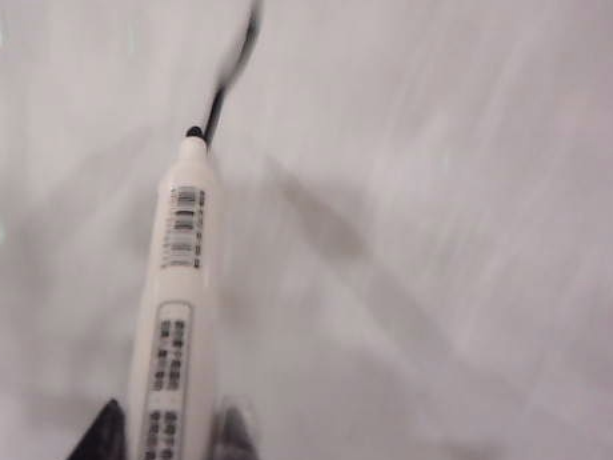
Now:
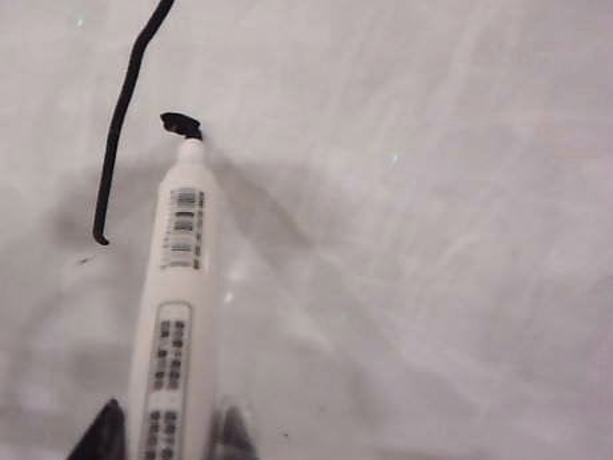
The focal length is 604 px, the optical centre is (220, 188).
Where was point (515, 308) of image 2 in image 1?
[553, 307]
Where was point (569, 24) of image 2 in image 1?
[590, 56]
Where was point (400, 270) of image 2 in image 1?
[446, 274]
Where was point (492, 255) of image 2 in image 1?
[530, 259]
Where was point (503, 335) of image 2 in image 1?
[543, 331]
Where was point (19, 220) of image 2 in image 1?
[109, 236]
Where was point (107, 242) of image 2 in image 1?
hidden
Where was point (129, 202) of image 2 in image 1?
hidden
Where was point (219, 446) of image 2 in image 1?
on the gripper
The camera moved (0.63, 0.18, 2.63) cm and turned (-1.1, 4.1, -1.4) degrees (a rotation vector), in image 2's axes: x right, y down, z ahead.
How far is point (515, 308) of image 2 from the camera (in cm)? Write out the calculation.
In image 1: (553, 307)
Lens distortion: small
With the camera's turn undone = (553, 307) rotated by (1.1, -4.1, 1.4) degrees = (495, 298)
Parallax in x = 495 − 515 = -20 px
Pixels from centre = 495 − 220 = 275 px
Depth = (focal length × move right − pixels from centre × move ahead) ÷ parallax = (604 × 0.63 − 275 × 2.63) ÷ (-20) = (380.52 − 723.25) ÷ (-20) = -342.73 ÷ (-20) = 17.1 cm
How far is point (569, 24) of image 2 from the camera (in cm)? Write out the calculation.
In image 1: (590, 56)
Lens distortion: small
With the camera's turn undone = (590, 56) rotated by (1.1, -4.1, 1.4) degrees = (537, 58)
Parallax in y = 58 − 24 = 34 px
Pixels from centre = 58 − 188 = -130 px
Depth = (focal length × move down − pixels from centre × move ahead) ÷ parallax = (604 × 0.18 − (-130) × 2.63) ÷ 34 = (108.72 − (-341.9)) ÷ 34 = 450.62 ÷ 34 = 13.3 cm
